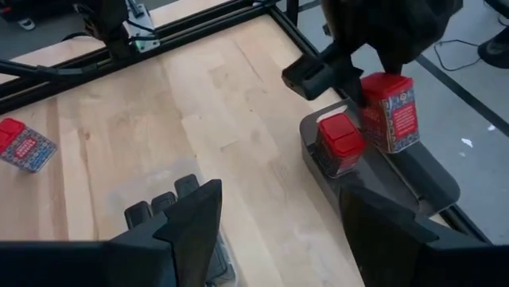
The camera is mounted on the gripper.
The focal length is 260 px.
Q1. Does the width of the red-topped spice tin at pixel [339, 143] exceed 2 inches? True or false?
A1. True

